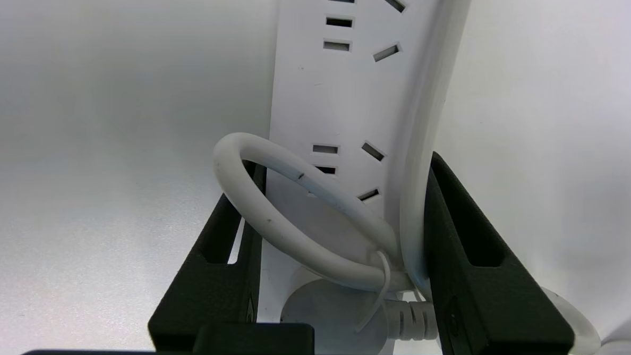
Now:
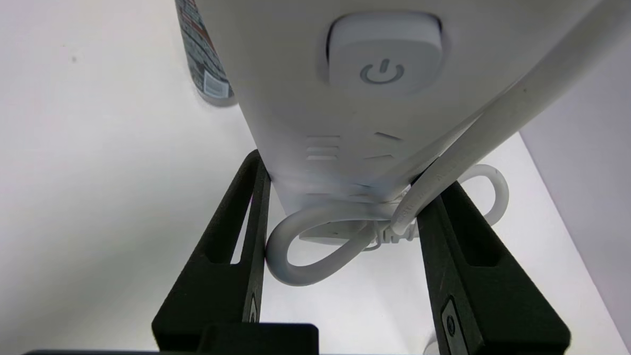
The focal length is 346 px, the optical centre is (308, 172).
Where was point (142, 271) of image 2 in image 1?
[72, 38]
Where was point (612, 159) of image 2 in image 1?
out of view
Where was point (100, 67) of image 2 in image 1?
out of view
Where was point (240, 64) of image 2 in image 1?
moved
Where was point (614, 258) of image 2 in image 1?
out of view
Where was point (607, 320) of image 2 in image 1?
out of view
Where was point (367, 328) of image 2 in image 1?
hidden
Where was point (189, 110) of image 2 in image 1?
out of view
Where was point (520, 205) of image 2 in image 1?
out of view
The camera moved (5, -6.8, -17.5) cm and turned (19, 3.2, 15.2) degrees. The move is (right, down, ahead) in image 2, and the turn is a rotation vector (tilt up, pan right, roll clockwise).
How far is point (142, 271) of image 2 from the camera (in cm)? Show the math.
Match in image 1: (72, 38)
Lens distortion: small
Without the rotation = (72, 38) rotated by (-19, -3.2, -15.2) degrees = (41, 222)
Shift in x = 41 - 142 = -101 px
Pixels from centre = 41 - 308 = -267 px
Depth = (focal length · move right - pixels from centre · move ahead) / shift = (346 · 5 - (-267) · (-17.5)) / (-101) = (1730 - 4672.5) / (-101) = -2942.5 / (-101) = 29.1 cm
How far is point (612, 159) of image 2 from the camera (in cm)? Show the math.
Match in image 1: out of view, so can't triangulate
Depth by eye ≈ 29.8 cm
